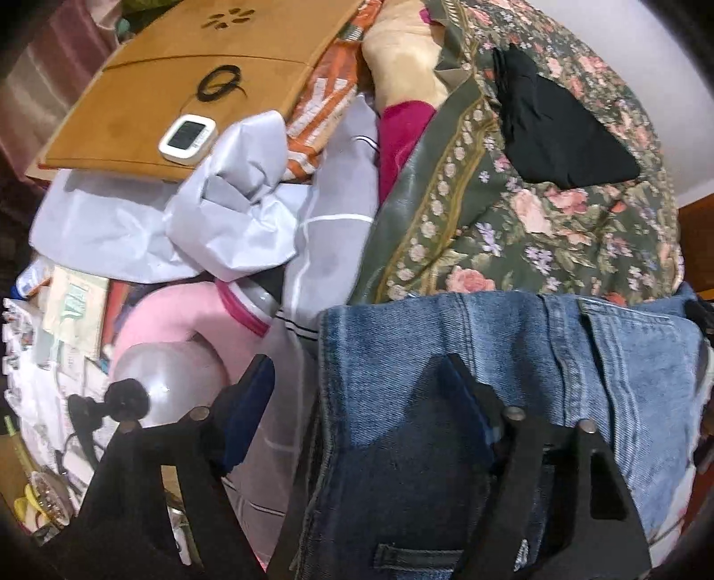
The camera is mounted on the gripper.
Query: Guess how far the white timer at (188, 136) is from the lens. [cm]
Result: Approximately 16.5 cm
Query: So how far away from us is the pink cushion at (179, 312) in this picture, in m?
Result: Approximately 0.211 m
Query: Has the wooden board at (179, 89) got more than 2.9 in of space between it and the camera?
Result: Yes
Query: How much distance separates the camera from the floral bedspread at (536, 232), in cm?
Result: Approximately 21.5 cm
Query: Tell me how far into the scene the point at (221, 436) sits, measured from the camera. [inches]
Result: Approximately 2.5 in
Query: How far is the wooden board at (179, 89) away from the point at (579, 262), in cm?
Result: Approximately 41.2 cm
